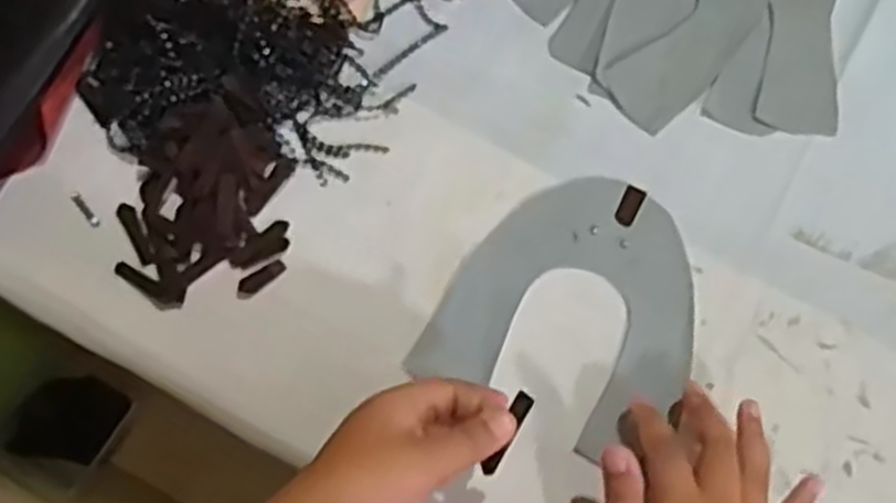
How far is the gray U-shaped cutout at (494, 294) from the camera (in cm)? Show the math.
Edge pixels: (607, 179), (484, 384)
True size ≈ 14.1 cm
Size in pixels = √((607 − 484)² + (384 − 179)²) = 239 px
Focal length ≈ 880 px
Distance from the camera = focal length × true size ÷ size in pixels = 880 × 14.1 ÷ 239 = 51.9 cm
